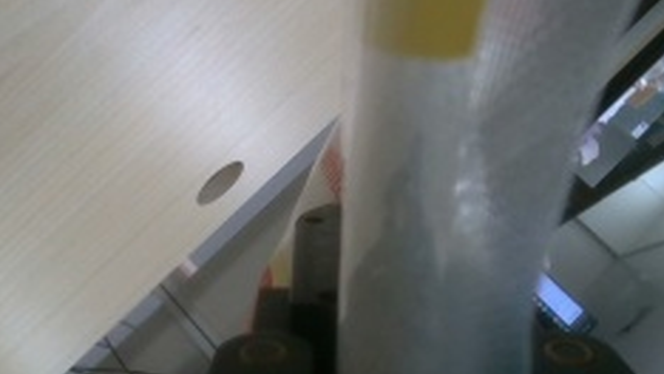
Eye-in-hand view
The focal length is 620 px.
Is the camera more than 3cm away from the bag at pixel [461, 228]? Answer yes or no.
=> Yes
Is the camera more than 60cm away from the point at [268, 97]? Answer yes or no.
=> No
Is the camera more than 590cm away from the point at [614, 287]? Answer yes or no.
=> No
Is the camera more than 520cm away from the point at [634, 298]? Answer yes or no.
=> No
Is the camera more than 200cm away from the point at [654, 341]? Answer yes or no.
=> Yes
Is the camera more than 10cm away from the point at [427, 364]? Answer yes or no.
=> No
Need depth of the point at [475, 330] from the camera. (Unit: cm) Number only.
=> 6.9
Can you tell how far the point at [262, 63] is from the camera? (Unit: cm) Number only.
=> 40.8
